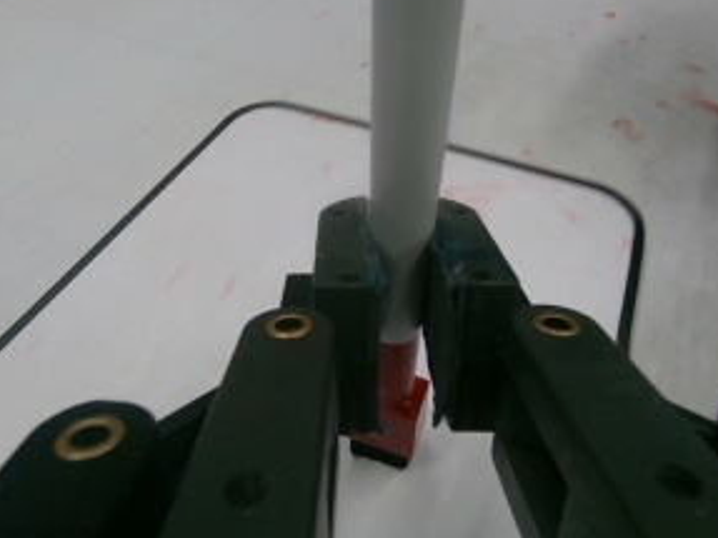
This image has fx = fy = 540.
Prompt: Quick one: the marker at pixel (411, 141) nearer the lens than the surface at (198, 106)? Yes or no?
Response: Yes

